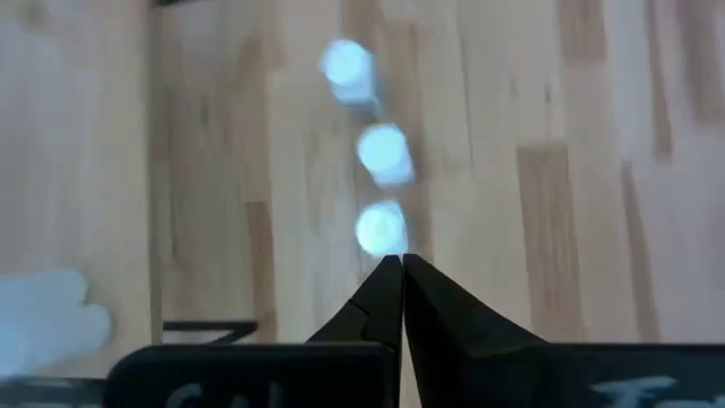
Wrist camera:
Query: the camera and the spot at (547, 53) less than 16 cm apart? Yes or no?
Result: no
Query: the camera and the spot at (47, 360) less than 34 cm apart? Yes or no?
Result: yes
Query: the camera and the spot at (574, 234) less than 10 cm apart? Yes or no?
Result: no
